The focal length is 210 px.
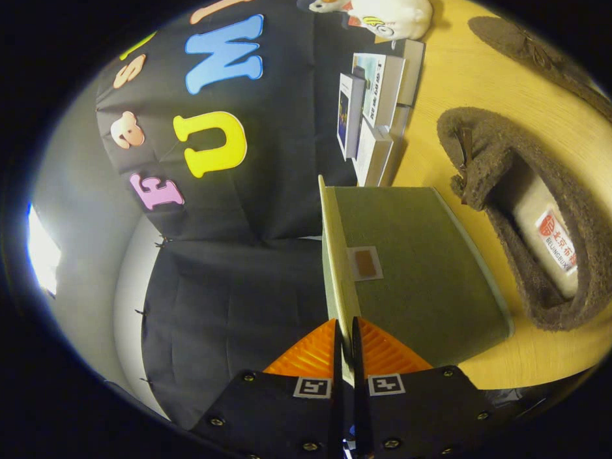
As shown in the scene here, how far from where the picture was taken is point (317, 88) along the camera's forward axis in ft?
1.89

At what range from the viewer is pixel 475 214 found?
196 millimetres

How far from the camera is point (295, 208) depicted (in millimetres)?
1035

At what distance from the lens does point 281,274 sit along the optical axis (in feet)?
3.21

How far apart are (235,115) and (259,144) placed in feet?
0.57

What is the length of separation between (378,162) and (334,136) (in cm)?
41.9

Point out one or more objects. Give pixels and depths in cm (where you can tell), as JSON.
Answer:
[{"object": "bench", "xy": [481, 91]}, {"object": "lid", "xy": [339, 266]}, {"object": "brown felt shoe", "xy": [573, 208]}, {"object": "plush toy", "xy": [390, 12]}, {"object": "green box", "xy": [422, 266], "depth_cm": 18.3}]

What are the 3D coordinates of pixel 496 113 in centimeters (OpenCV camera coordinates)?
(18.3, -14.3, 11.8)

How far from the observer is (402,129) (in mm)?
334

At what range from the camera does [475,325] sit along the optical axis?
13.2 centimetres

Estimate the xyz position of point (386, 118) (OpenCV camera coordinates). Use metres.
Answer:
(0.130, -0.228, 0.310)

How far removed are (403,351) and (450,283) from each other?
0.412 feet

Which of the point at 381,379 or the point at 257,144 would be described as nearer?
the point at 381,379

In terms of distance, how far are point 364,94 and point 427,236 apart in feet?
1.19

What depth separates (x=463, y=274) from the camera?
0.17m

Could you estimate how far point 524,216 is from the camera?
11.4 centimetres

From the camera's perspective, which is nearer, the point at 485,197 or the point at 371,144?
the point at 485,197
